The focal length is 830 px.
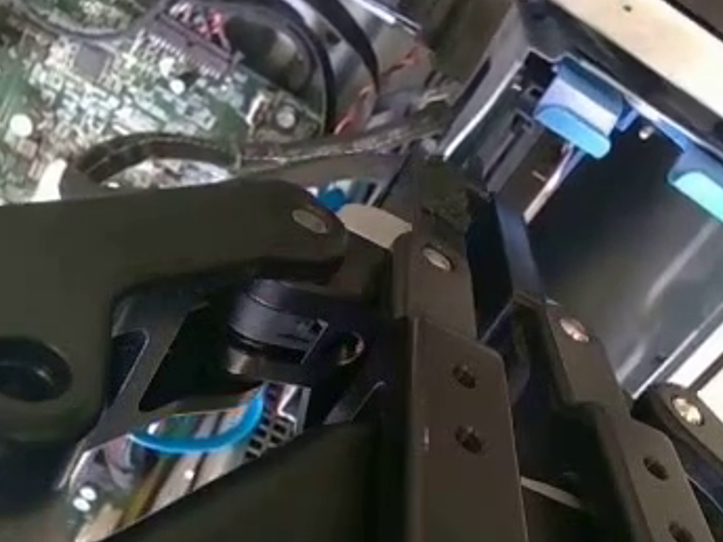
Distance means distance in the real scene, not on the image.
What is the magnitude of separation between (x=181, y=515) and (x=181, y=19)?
25.7 cm

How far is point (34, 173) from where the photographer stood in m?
0.339

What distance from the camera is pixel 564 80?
0.165m

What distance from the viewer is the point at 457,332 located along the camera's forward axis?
9.8 cm

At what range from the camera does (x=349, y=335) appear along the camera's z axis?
11.0cm

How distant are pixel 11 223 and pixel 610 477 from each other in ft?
0.219

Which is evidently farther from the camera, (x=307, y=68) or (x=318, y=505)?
(x=307, y=68)

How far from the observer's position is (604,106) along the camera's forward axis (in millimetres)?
166

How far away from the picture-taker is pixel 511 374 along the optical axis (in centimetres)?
11.8

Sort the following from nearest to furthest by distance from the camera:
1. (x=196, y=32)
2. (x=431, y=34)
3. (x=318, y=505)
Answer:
(x=318, y=505), (x=431, y=34), (x=196, y=32)

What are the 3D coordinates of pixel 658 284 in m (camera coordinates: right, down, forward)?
(0.079, 0.004, 0.214)

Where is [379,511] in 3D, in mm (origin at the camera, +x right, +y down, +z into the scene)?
(2, 22, 76)

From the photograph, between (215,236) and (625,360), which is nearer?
(215,236)

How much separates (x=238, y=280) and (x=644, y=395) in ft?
0.190

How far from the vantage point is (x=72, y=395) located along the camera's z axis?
0.071 metres

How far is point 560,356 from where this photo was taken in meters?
0.113

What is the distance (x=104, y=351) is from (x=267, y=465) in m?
0.018

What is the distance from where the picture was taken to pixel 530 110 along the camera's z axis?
17.1cm

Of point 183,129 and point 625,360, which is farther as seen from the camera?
point 183,129

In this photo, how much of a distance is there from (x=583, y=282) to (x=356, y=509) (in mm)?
180

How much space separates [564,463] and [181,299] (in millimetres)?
48

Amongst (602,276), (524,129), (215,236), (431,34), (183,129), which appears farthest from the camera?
(183,129)

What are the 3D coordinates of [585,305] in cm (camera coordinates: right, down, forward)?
(6.6, 1.0, 24.2)
